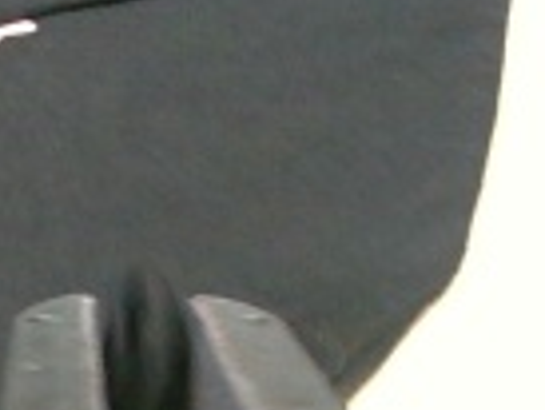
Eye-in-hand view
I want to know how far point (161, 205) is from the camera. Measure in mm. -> about 178 millimetres
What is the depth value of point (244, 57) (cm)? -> about 20.9 centimetres
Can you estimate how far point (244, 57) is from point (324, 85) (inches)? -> about 0.8 inches
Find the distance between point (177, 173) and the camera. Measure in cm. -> about 18.4 centimetres
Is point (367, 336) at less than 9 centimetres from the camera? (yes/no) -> no
